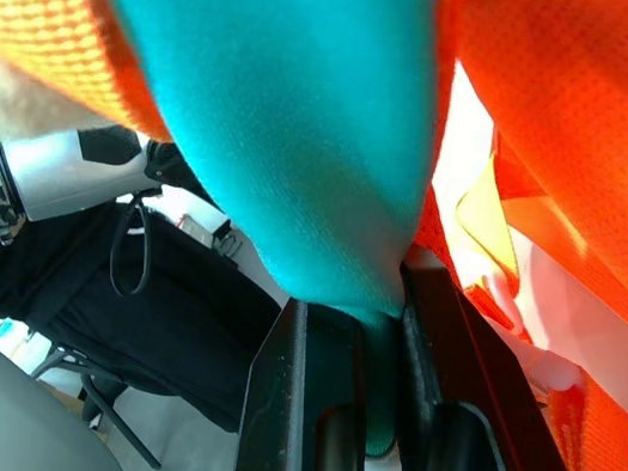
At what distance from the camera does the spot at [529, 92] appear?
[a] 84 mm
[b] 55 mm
a
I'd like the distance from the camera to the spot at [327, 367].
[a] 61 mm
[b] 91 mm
a
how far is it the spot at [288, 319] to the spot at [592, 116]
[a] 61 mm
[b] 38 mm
a
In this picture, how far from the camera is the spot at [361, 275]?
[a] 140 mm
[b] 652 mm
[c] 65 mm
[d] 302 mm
c
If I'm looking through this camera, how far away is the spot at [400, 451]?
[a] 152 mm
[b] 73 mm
b
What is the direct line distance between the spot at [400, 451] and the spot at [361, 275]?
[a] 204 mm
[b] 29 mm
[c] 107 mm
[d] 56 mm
b
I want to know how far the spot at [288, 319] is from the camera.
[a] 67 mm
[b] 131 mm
a
